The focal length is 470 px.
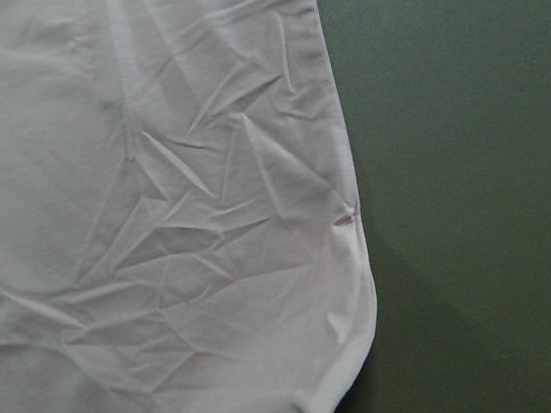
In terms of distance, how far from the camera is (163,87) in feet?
0.829

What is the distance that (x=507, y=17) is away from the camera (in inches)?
8.98

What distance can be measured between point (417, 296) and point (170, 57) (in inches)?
7.04

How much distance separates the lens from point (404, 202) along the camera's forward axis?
23.0cm

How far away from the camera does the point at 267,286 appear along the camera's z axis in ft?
0.781

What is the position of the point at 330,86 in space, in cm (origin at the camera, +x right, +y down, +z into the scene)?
(2.8, -6.2, 23.9)

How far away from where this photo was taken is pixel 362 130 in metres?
0.236

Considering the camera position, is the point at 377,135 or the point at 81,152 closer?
the point at 377,135

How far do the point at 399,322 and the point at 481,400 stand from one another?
5.0 centimetres

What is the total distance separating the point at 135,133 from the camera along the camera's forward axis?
0.253 meters

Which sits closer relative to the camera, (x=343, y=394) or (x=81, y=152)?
(x=343, y=394)

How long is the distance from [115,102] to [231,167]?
0.247 ft

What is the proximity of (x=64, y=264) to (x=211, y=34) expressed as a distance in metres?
0.148

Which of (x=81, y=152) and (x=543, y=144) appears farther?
(x=81, y=152)

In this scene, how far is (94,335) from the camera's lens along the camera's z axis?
0.820 ft

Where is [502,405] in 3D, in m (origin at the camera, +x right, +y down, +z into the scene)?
(0.105, 0.092, 0.219)

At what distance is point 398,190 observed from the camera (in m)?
0.231

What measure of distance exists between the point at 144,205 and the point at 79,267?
49 millimetres

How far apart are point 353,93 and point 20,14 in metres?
0.198

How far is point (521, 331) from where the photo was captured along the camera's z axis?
0.219 metres

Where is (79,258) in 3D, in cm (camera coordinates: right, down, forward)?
(-10.6, 2.8, 25.4)
